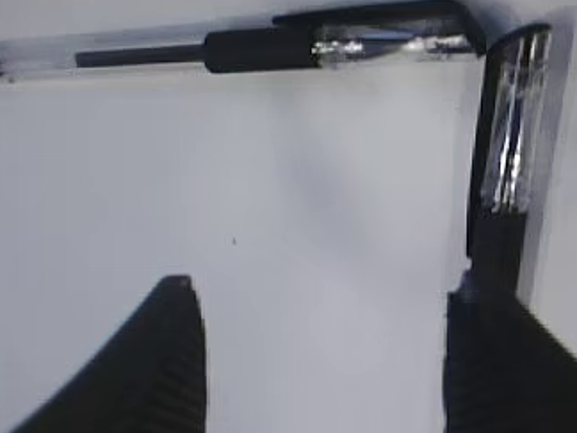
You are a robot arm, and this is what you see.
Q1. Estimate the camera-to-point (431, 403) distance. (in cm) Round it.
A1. 21 cm

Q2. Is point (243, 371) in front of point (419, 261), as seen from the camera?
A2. No

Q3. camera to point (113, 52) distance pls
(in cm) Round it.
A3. 23 cm

